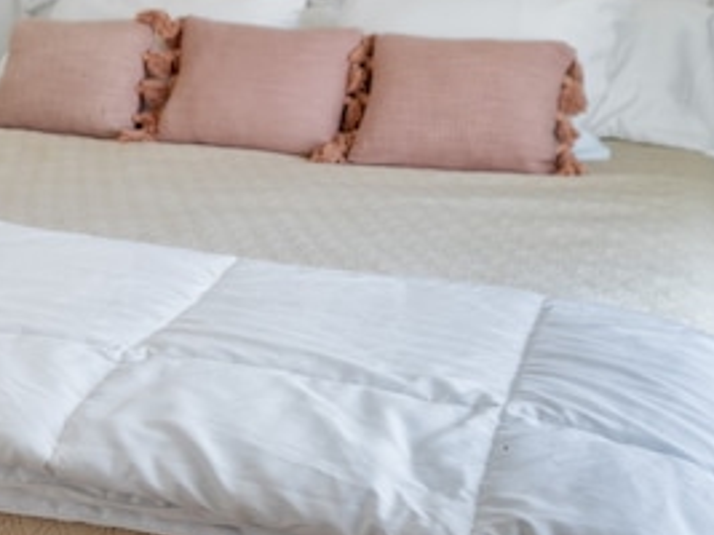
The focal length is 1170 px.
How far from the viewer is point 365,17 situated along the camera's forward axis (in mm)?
2537

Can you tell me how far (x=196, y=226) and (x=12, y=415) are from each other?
2.57ft

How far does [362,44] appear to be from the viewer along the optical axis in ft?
7.99

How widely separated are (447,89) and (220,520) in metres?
1.48

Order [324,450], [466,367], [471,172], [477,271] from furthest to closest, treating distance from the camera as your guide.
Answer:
[471,172] > [477,271] > [466,367] > [324,450]

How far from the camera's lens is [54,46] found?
8.24 ft

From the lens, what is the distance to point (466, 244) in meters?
1.62

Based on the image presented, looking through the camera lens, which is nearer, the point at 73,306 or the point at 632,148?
the point at 73,306

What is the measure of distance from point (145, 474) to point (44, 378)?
0.54 ft

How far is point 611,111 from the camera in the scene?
2505 millimetres

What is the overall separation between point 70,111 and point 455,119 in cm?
82

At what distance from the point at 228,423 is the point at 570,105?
1.53 metres

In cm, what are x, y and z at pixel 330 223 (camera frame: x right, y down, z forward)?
(-4, -6, 173)

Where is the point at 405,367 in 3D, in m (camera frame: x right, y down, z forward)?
(0.04, 0.09, 1.03)

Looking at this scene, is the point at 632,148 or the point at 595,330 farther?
the point at 632,148

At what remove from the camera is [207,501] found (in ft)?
2.81

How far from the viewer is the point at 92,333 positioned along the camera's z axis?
1.08m

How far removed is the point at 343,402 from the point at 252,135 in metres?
1.42

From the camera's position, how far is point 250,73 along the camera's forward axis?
2.36 m

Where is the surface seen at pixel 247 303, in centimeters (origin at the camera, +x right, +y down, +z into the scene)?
(-11, 4, 117)

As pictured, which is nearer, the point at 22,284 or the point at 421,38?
the point at 22,284

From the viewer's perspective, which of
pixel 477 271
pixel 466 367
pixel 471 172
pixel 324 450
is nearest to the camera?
pixel 324 450

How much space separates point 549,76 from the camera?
2.25 m
